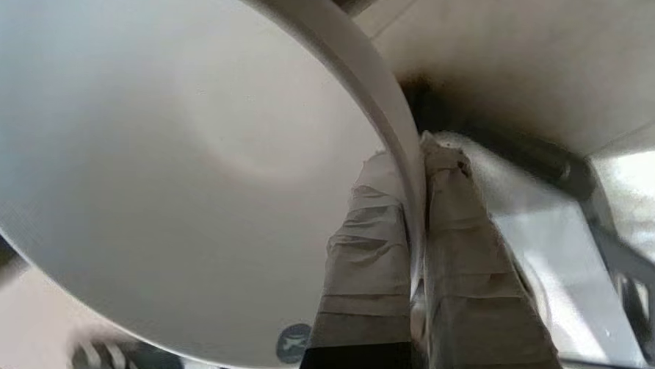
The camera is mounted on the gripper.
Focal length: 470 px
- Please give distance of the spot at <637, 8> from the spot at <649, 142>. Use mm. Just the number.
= 183
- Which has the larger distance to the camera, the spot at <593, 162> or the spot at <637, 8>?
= spot at <593, 162>
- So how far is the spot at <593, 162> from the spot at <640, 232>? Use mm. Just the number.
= 140
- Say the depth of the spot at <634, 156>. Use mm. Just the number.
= 626
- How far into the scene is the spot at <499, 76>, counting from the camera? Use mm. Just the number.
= 659
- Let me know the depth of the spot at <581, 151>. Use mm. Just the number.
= 657
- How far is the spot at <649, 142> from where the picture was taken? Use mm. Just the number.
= 606
